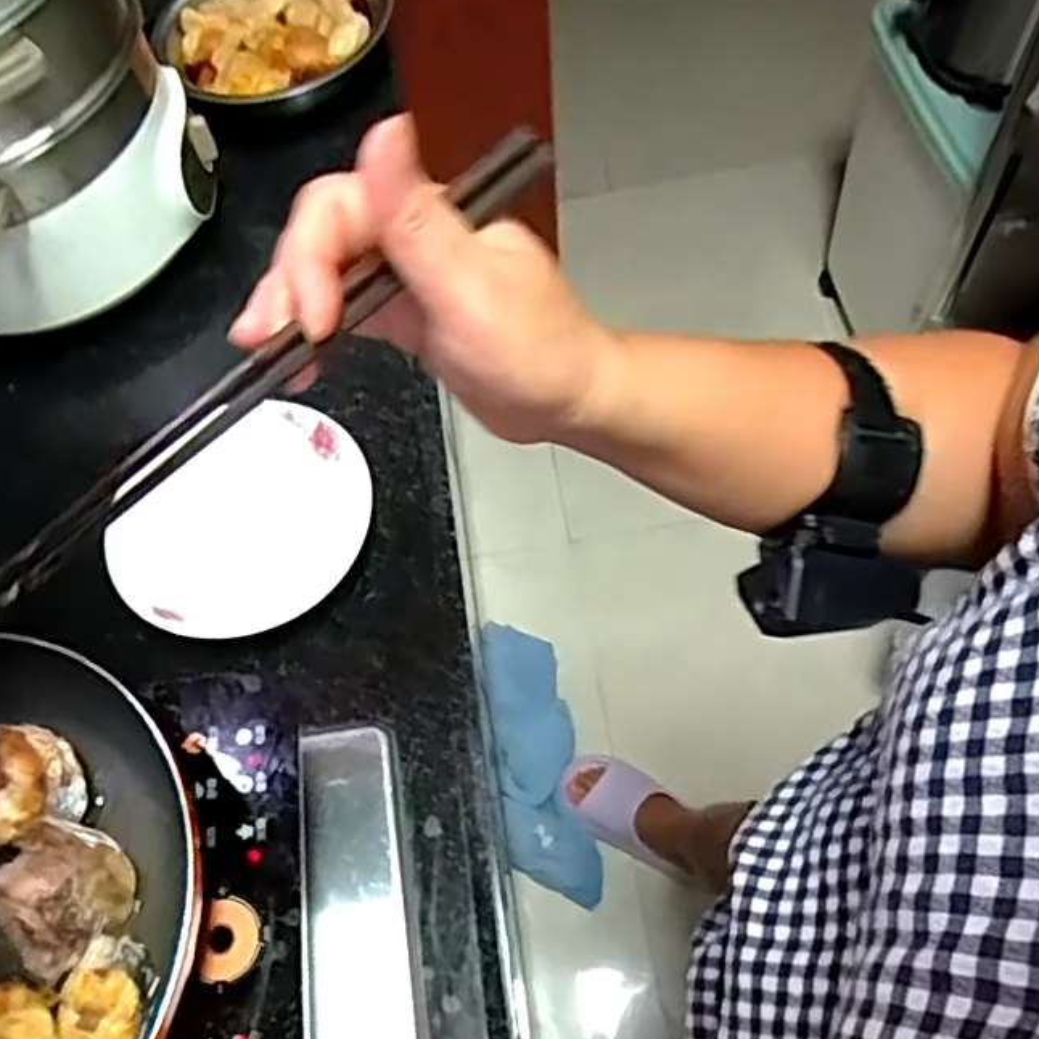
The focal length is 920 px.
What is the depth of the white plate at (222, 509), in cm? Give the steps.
Edge pixels: (140, 620), (359, 446)
Real size ≈ 20.4 cm
Size in the image = sqrt((359 - 140)^2 + (620 - 446)^2) = 280 px
Distance = focal length * real size / size in the image = 920 * 20.4 / 280 = 67.0 cm
